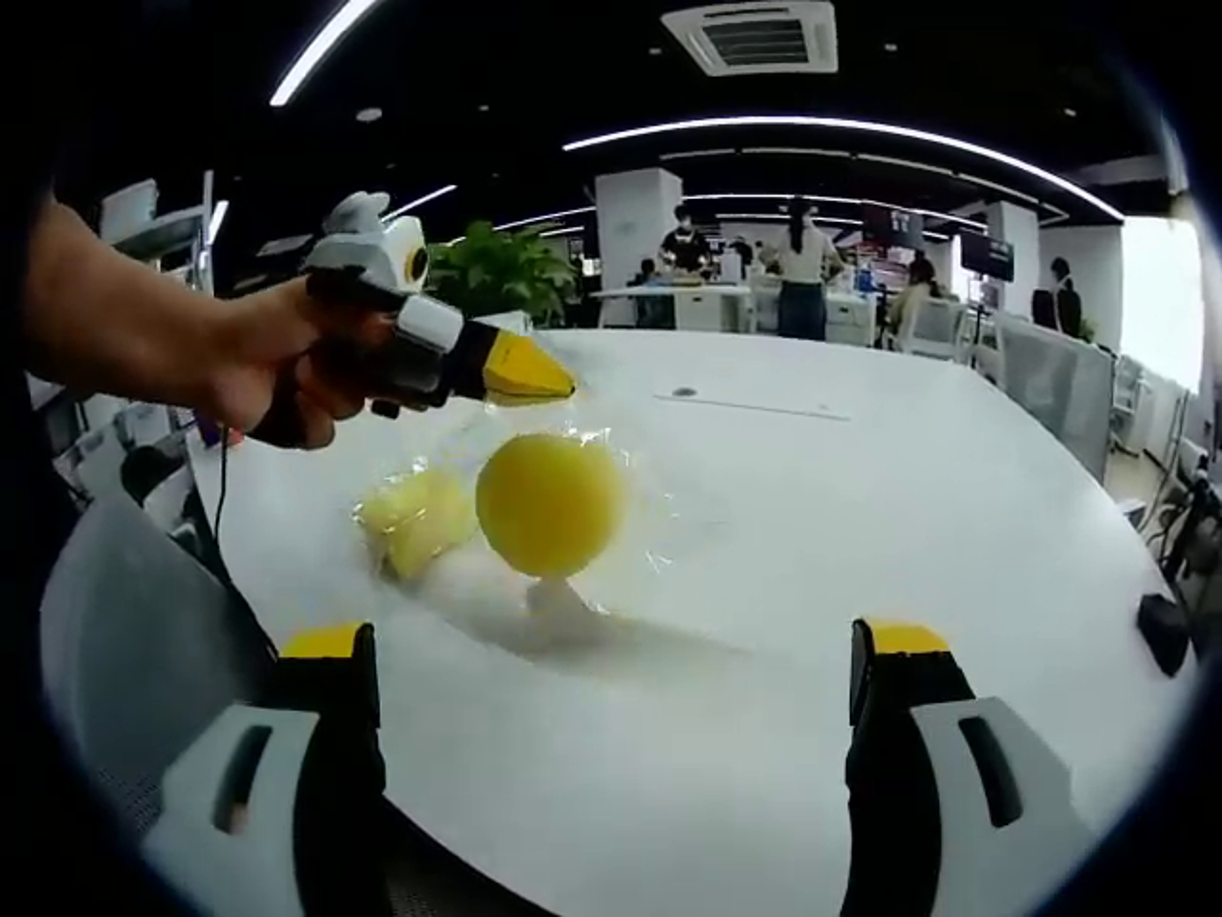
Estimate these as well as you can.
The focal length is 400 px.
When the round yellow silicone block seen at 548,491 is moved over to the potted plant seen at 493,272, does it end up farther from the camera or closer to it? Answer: farther
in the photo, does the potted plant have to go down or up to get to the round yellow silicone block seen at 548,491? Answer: down
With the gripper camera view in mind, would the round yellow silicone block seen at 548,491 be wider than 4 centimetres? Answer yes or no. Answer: yes
